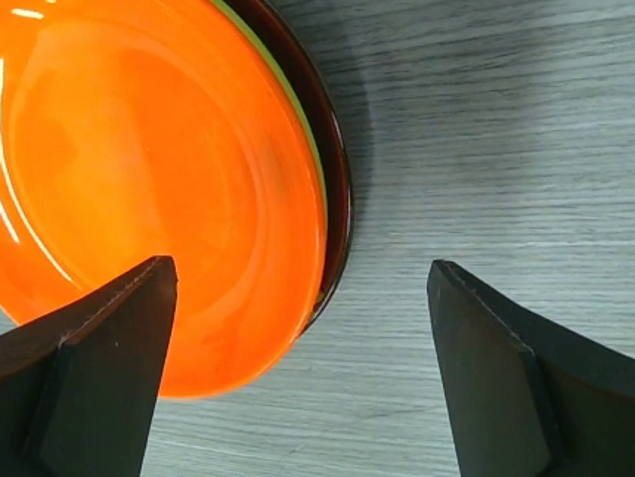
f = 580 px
Prompt: For the orange plate at [117, 157] and the dark red plate at [333, 149], which is farther from the camera?
Response: the orange plate

Prompt: Between the dark red plate at [333, 149] and pixel [418, 225], how far is it (centimetres)?
Response: Roughly 4.2 cm.

Prompt: Pixel [67, 115] is how far from the camera (centimetres)?
Response: Maybe 19.1 cm.

Prompt: Give me the depth of pixel [101, 315]. I need it in centimetres.
Response: Maybe 10.2 cm.

Prompt: Guess how far the thin lime green plate at [287, 90] is from the lens. I need it in centimetres.
Response: Close to 14.8 cm.

Prompt: I'm trying to tell which is farther from the camera, pixel [163, 244] or pixel [371, 46].
Response: Pixel [163, 244] is the farther one.

Prompt: Depth to pixel [493, 160], please. I need it in centimetres.
Response: Its depth is about 16.8 cm.

